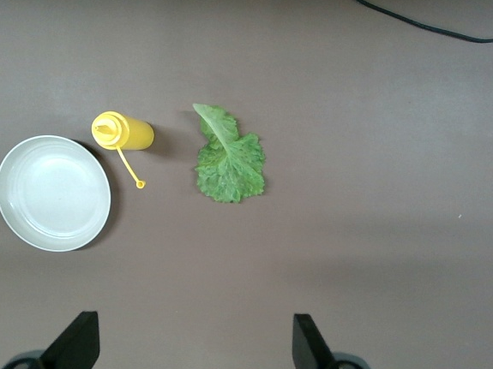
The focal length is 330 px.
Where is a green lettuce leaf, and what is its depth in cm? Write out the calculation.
Pixel: (231, 160)
Opposite edges: (228, 114), (230, 201)
Size in pixels = √((230 − 228)² + (201 − 114)²) = 87 px
Physical size ≈ 14.1 cm
Distance from the camera = focal length × physical size / size in pixels = 330 × 14.1 / 87 = 53.5 cm
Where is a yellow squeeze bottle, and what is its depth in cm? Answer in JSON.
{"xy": [117, 131], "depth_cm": 40.4}
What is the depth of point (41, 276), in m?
0.603
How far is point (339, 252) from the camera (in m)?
0.564
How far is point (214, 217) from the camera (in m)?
0.567
